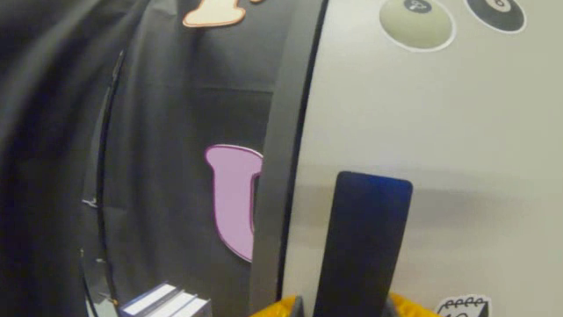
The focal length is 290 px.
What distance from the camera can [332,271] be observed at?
108 millimetres

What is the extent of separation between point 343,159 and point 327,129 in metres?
0.018

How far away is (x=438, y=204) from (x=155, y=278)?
2.339 feet

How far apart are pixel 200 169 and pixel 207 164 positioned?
0.021m

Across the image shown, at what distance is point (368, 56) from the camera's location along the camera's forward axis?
0.134m

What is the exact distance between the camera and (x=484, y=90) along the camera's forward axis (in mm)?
117

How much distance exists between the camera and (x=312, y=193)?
135mm

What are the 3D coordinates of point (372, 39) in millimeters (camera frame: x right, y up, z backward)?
(44, 73, -134)

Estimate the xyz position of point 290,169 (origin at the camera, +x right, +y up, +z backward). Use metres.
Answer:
(0.004, -0.006, -0.137)

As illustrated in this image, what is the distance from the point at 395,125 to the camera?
12.8 cm

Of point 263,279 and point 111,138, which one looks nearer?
point 263,279

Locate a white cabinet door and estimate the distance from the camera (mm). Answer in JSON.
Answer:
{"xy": [494, 146], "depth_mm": 114}

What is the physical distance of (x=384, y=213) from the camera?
0.104 metres

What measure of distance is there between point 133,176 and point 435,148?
2.273 feet

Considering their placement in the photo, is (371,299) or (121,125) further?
(121,125)

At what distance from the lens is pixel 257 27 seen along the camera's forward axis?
1.911ft

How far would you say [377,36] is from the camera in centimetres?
13.3

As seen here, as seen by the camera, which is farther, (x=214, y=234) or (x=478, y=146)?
(x=214, y=234)
